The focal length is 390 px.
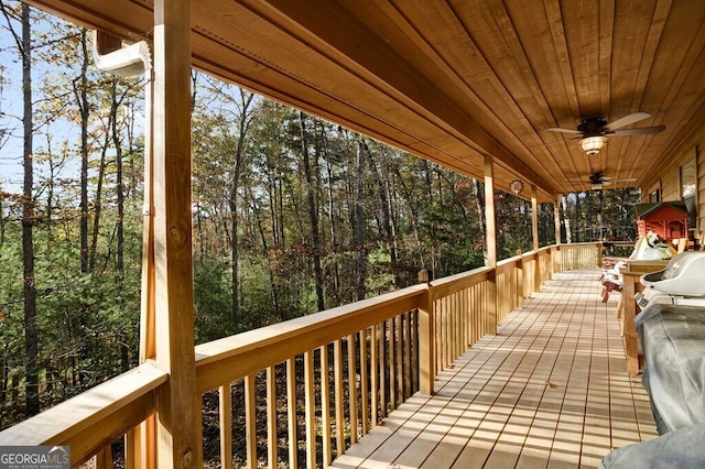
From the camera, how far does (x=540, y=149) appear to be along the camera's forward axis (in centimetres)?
575

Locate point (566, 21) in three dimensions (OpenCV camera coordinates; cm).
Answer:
(125, -124, 225)

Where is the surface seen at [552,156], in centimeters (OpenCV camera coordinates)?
(331, -129, 641)

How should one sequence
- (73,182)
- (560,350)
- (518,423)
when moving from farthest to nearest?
(73,182), (560,350), (518,423)

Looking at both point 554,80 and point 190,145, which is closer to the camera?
point 190,145

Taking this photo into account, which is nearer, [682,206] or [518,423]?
[518,423]

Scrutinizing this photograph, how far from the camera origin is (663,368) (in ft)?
3.78

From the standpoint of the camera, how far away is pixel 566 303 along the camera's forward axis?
287 inches

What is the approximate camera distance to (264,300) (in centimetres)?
1295

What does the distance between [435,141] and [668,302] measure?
287cm

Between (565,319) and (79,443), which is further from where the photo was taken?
(565,319)

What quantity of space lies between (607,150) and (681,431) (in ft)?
21.7

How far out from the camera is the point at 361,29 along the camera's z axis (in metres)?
2.24

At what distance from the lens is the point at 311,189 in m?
13.6

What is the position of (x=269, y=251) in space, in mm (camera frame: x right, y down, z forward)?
(-2717, 558, 12633)

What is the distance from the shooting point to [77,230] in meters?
8.35

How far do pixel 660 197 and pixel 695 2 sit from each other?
280 inches

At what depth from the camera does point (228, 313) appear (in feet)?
38.2

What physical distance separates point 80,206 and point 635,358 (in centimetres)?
974

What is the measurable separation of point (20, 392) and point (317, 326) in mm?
7778

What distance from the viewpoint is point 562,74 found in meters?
3.03

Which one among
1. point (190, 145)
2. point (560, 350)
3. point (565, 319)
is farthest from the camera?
point (565, 319)

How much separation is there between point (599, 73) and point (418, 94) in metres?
1.47
